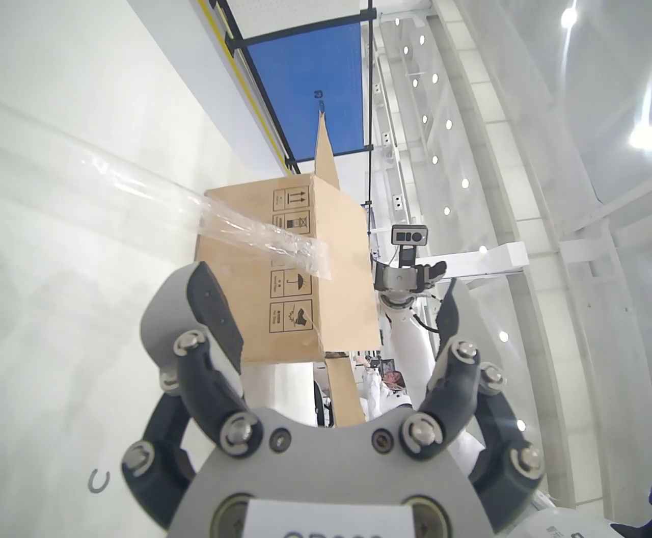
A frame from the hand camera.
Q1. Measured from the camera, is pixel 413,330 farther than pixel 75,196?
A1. Yep

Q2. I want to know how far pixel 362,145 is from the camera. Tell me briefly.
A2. The image puts pixel 362,145 at a depth of 2.98 m.

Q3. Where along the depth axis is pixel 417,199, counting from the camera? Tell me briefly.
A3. The z-distance from the camera to pixel 417,199 is 7.42 m.

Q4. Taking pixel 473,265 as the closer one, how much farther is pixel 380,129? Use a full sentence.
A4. The front-to-back separation from pixel 473,265 back to pixel 380,129 is 1.04 m.

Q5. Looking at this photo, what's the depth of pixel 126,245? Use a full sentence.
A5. Relative to the camera, pixel 126,245 sits at a depth of 0.22 m.

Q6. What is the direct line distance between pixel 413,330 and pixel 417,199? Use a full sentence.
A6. The segment joining pixel 413,330 and pixel 417,199 has a length of 7.66 m.

